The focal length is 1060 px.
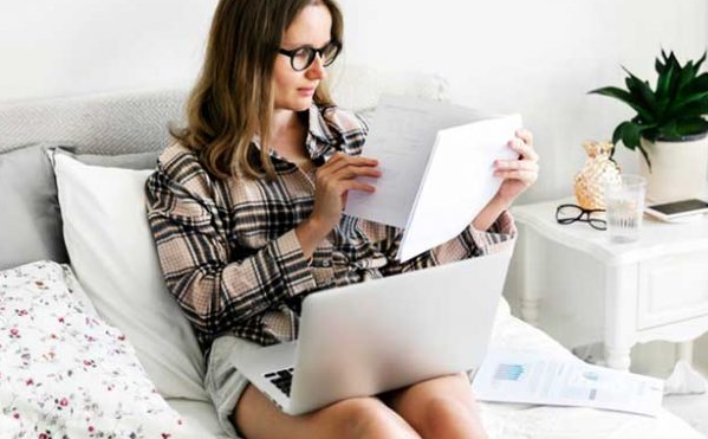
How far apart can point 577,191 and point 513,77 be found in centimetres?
33

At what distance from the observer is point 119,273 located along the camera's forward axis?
1.72m

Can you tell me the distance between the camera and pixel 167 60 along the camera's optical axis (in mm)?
2082

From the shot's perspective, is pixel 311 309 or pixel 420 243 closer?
pixel 311 309

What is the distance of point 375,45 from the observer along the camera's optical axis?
7.45 feet

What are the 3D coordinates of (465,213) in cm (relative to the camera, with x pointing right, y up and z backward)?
(17, 1, -164)

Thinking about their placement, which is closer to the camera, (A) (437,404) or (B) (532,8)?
(A) (437,404)

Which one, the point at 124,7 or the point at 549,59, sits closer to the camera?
the point at 124,7

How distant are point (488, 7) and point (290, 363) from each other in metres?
1.08

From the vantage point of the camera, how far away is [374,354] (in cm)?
142

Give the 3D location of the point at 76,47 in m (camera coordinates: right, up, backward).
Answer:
(-0.52, 0.32, -1.99)

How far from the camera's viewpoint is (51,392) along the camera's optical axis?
1403 mm

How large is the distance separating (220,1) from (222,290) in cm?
49

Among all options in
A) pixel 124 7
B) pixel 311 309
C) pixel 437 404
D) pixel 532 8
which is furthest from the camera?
pixel 532 8

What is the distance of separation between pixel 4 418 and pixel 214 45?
720 millimetres

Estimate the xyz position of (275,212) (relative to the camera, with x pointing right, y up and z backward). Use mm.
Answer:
(-129, 12, -1762)

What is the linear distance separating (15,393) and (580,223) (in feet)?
4.13

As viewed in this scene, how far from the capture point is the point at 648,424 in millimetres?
1557

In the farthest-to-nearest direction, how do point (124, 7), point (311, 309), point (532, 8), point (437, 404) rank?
point (532, 8) > point (124, 7) > point (437, 404) > point (311, 309)

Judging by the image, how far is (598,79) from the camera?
2523 millimetres

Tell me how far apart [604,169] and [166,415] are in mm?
1155

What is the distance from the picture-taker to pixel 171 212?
1712 mm

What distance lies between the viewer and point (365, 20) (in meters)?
2.25
